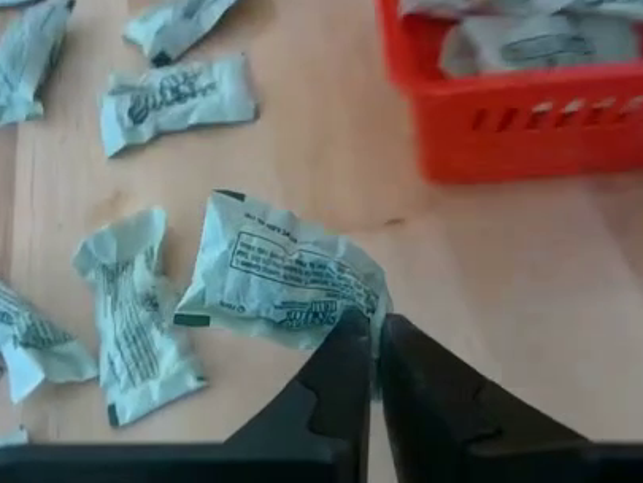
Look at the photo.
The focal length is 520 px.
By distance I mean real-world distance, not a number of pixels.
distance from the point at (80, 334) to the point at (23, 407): 2 centimeters.
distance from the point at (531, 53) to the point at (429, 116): 7 centimeters.
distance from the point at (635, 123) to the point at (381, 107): 8 centimeters.
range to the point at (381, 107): 18 centimeters.
